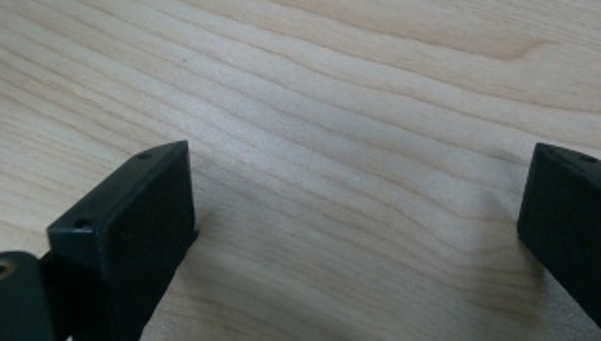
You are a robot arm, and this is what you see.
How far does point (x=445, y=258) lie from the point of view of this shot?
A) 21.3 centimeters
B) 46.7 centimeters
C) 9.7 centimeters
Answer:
C
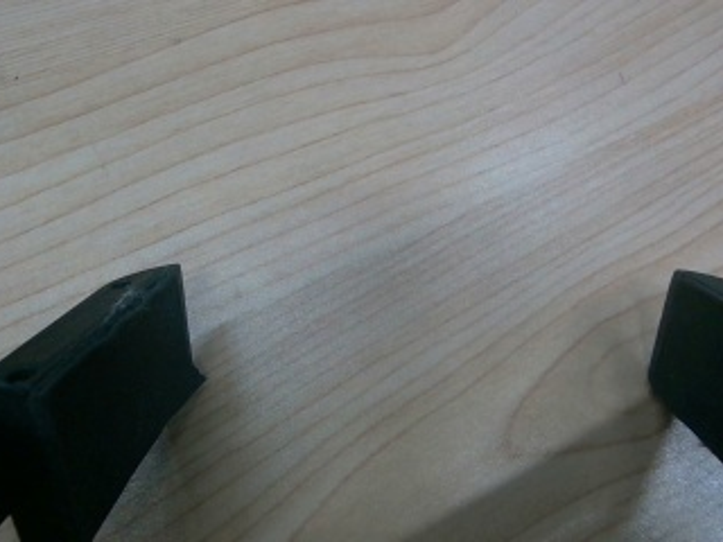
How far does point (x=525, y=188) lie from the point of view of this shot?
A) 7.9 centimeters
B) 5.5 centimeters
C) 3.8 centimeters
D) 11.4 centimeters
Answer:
D
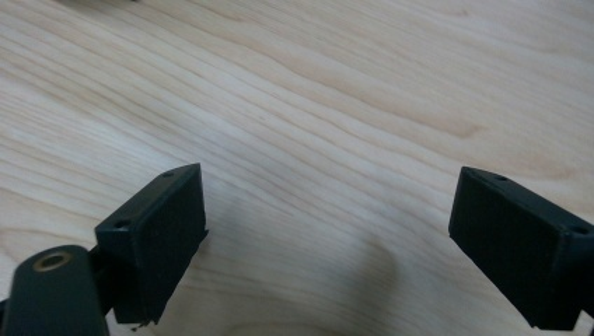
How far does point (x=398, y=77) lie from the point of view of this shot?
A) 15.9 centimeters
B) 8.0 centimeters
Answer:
A
